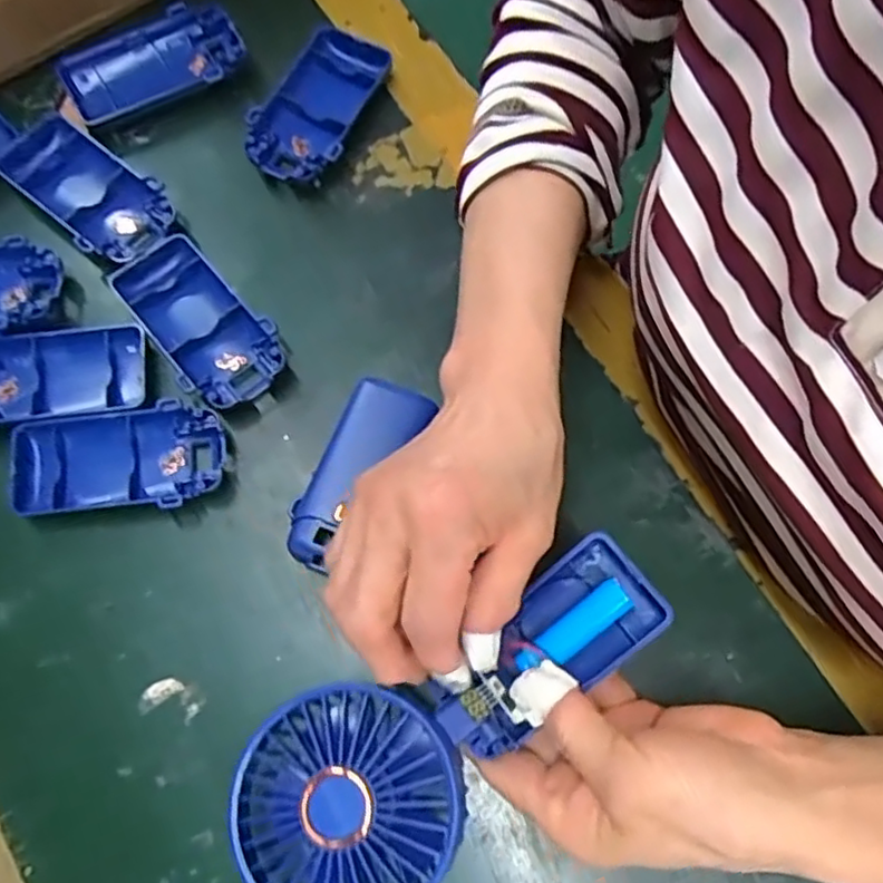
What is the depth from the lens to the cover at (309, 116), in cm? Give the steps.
Edge pixels: (353, 35), (269, 178)
Actual size across the line of sight ≈ 8.8 cm
Size in pixels = √((353 − 269)² + (178 − 35)²) = 166 px
Focal length ≈ 700 px
Depth = focal length × actual size / size in pixels = 700 × 8.8 / 166 = 37.1 cm
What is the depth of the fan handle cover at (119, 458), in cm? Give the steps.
Edge pixels: (10, 463), (229, 452)
Actual size across the line of sight ≈ 10.2 cm
Size in pixels = √((229 − 10)² + (463 − 452)²) = 219 px
Depth = focal length × actual size / size in pixels = 700 × 10.2 / 219 = 32.6 cm
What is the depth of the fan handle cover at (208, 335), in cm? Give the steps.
Edge pixels: (151, 251), (259, 399)
Actual size across the line of sight ≈ 9.0 cm
Size in pixels = √((259 − 151)² + (399 − 251)²) = 183 px
Depth = focal length × actual size / size in pixels = 700 × 9.0 / 183 = 34.4 cm
